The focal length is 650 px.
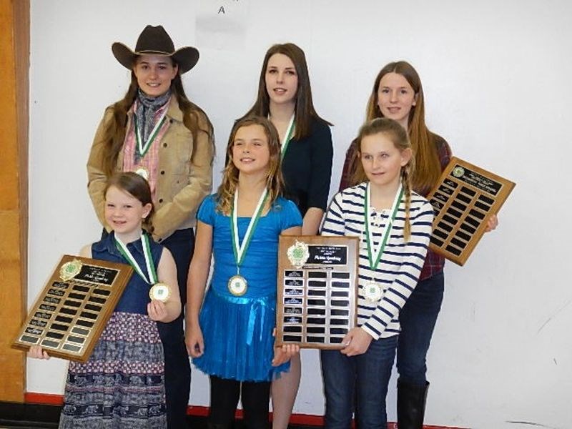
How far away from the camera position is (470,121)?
10.5ft

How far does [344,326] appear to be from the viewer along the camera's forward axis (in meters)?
2.34

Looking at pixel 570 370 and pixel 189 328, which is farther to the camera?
pixel 570 370

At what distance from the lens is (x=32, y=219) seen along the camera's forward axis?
3473mm

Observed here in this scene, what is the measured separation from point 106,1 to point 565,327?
2816 mm

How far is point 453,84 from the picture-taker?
10.5 ft

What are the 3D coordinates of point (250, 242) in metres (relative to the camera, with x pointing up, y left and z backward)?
(-0.11, 0.13, -2.48)

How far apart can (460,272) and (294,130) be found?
117 cm

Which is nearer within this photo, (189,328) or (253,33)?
(189,328)

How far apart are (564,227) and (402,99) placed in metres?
1.13

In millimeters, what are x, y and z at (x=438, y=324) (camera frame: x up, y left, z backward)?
(-559, -777, -3334)

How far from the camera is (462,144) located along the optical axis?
3221mm

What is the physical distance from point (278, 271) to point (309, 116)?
0.78 metres

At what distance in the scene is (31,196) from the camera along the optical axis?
3.46 m

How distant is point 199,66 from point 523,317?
2056 mm

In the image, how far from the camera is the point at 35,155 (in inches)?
135

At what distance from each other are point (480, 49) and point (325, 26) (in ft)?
2.47

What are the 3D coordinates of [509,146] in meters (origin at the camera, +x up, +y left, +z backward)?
(0.33, -1.09, -3.18)

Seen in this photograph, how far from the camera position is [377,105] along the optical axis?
2.80 m

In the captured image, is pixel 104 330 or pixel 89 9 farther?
pixel 89 9

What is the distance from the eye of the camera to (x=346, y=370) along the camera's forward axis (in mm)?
2457
